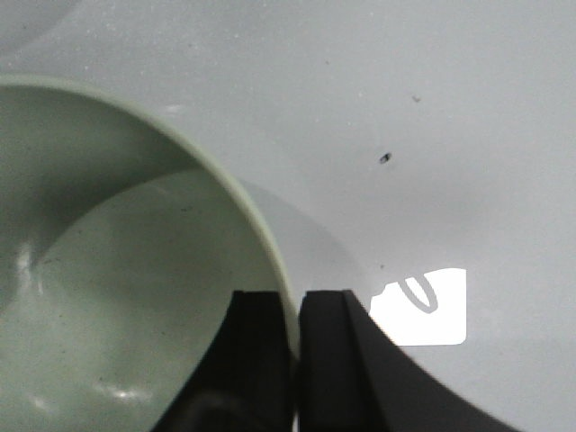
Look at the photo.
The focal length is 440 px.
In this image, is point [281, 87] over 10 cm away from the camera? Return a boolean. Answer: True
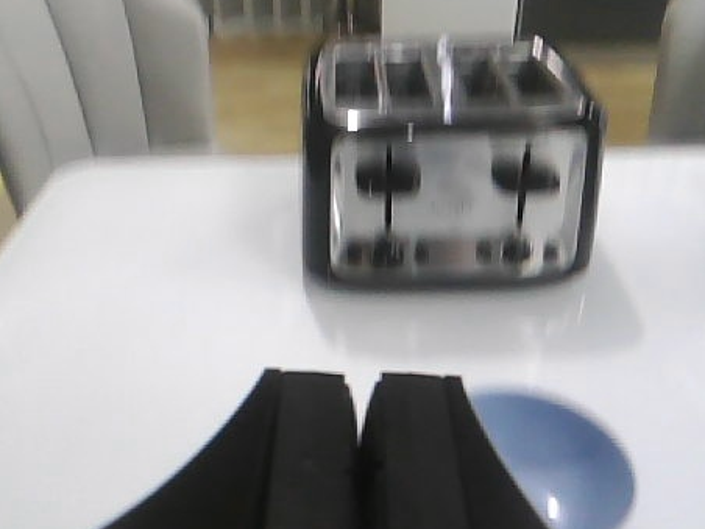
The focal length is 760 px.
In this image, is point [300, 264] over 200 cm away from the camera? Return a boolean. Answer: False
